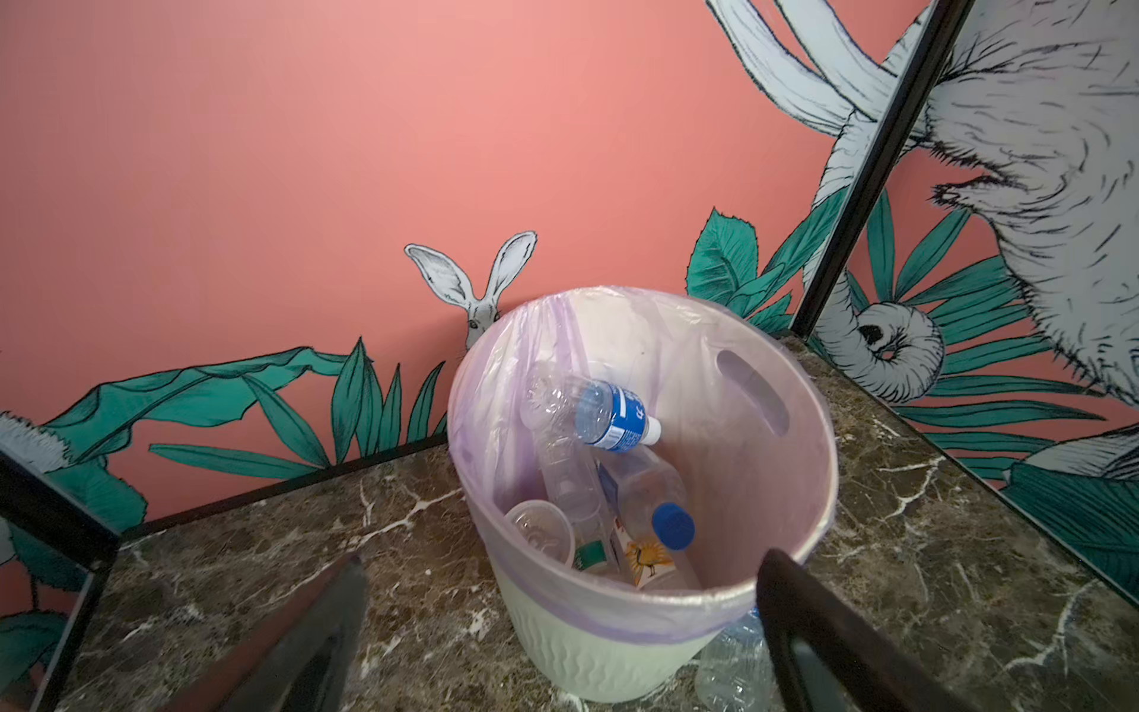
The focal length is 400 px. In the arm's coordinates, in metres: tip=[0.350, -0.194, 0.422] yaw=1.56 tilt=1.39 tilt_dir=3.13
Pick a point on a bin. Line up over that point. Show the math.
Bin: pixel (733, 399)
Spot straight below the gripper: below the picture
Error right in the picture: about 0.167 m
Error up in the picture: about 0.218 m
Picture right, in the arm's axes = (cos(yaw), sin(yaw)) = (cos(1.56), sin(1.56)) = (0.011, 1.000)
Picture up, in the arm's axes = (-sin(yaw), cos(yaw)) = (-1.000, 0.011)
Move = error right * picture right + error up * picture up = 0.167 * (0.011, 1.000) + 0.218 * (-1.000, 0.011) = (-0.216, 0.169) m
Goal = tip + move = (0.350, -0.194) + (-0.216, 0.169) = (0.134, -0.025) m
Distance to move = sqrt((-0.216)^2 + 0.169^2) = 0.274 m
Already lined up (within 0.02 m)? 0.274 >= 0.02, so no
